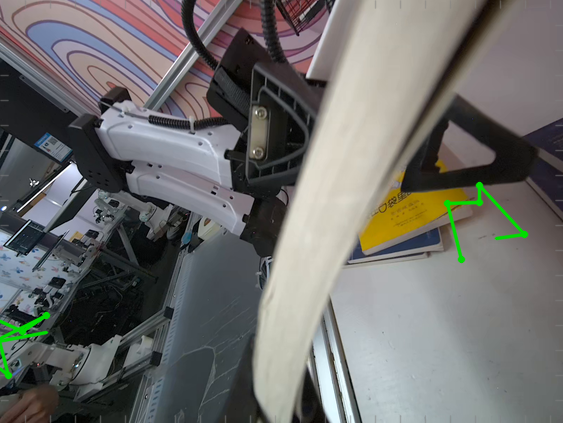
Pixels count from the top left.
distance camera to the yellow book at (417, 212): 33.0 centimeters
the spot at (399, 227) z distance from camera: 33.9 centimeters
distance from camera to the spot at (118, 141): 29.0 centimeters
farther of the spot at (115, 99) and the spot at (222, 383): the spot at (222, 383)
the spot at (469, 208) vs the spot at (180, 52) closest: the spot at (469, 208)
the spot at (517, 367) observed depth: 22.4 centimeters
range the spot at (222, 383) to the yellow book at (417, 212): 43.4 centimeters
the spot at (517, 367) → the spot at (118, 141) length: 47.7 centimeters
